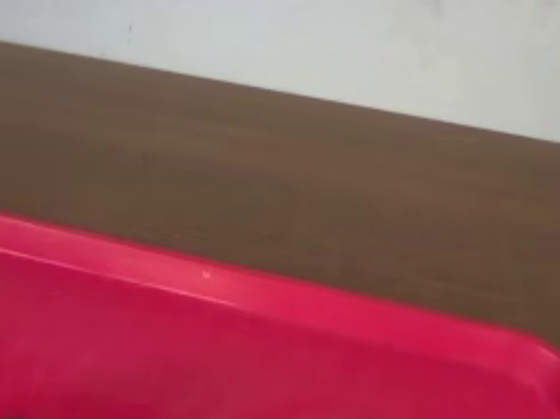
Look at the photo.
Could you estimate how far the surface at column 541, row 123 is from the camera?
58 cm
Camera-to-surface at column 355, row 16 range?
59 cm
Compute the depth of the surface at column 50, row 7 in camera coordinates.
68 cm
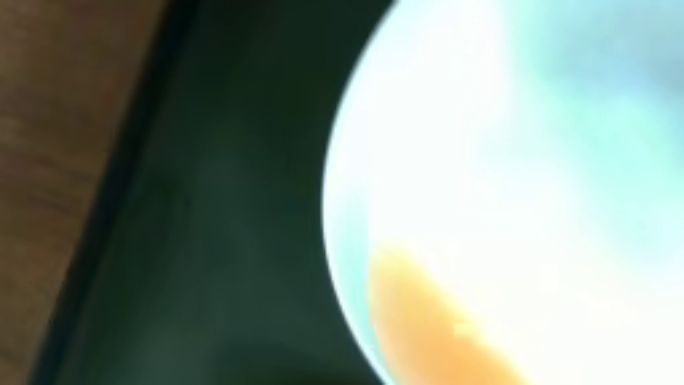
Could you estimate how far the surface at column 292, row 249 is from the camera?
29 cm
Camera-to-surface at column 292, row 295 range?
29 cm
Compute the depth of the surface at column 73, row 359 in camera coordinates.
27 cm
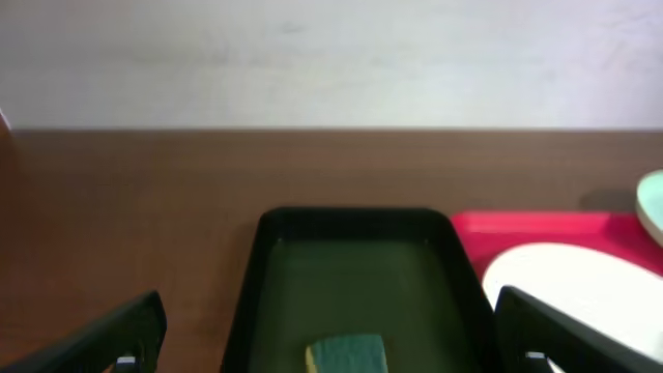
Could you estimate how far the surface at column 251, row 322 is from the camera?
26 cm
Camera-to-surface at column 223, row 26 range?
53 cm
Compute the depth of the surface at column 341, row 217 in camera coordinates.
35 cm
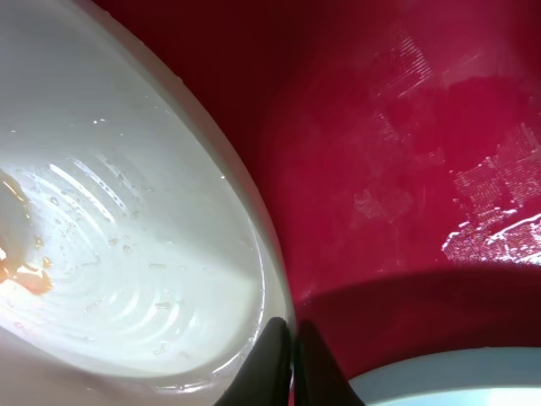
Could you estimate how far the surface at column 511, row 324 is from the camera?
10 cm
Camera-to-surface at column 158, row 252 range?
12 cm
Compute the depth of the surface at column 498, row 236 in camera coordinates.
8 cm
